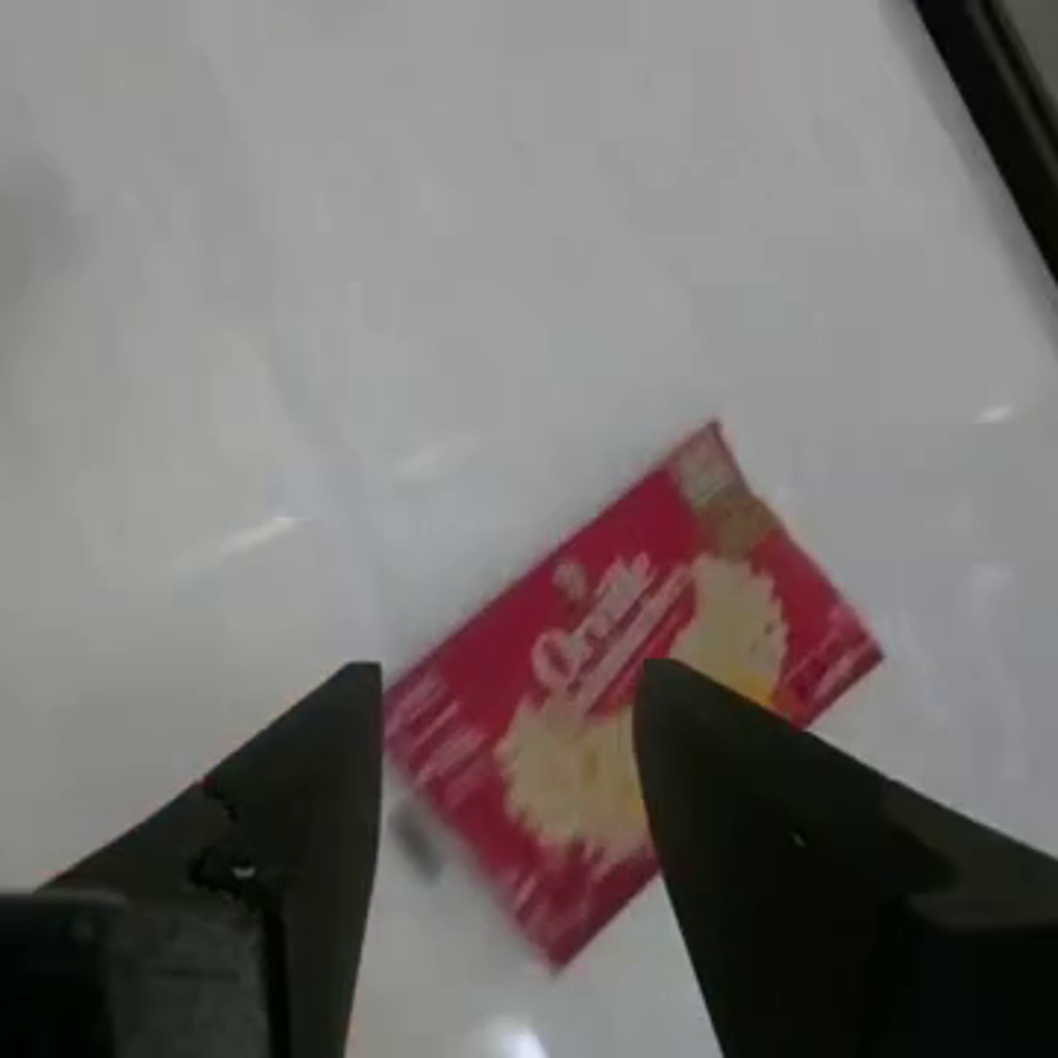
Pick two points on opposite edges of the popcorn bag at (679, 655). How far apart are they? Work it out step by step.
Real span ≈ 15.2 cm
Edges: (460, 839), (803, 552)
Span in pixels = sqrt((803 - 460)^2 + (839 - 552)^2) = 447 px
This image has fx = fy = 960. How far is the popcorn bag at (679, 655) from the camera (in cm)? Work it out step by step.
Distance from the camera = focal length * real span / span in pixels = 960 * 15.2 / 447 = 32.6 cm
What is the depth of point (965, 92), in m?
0.390
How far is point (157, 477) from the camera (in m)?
0.298
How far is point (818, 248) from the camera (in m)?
0.364
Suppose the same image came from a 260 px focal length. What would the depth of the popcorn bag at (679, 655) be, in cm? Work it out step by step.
Distance from the camera = focal length * real span / span in pixels = 260 * 15.2 / 447 = 8.8 cm
